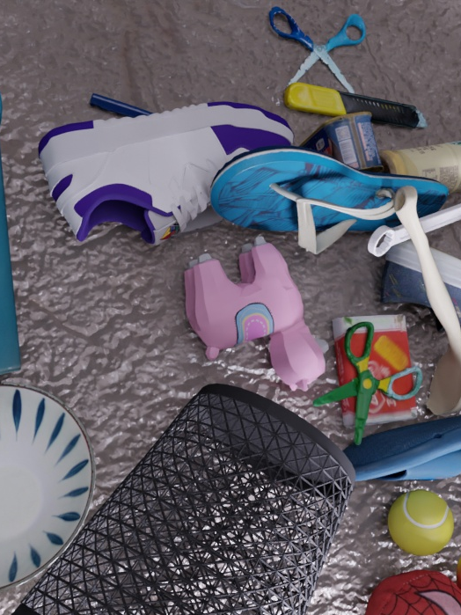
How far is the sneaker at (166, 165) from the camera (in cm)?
75.8
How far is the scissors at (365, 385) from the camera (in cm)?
81.0
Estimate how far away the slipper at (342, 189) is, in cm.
78.8
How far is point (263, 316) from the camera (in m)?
0.761
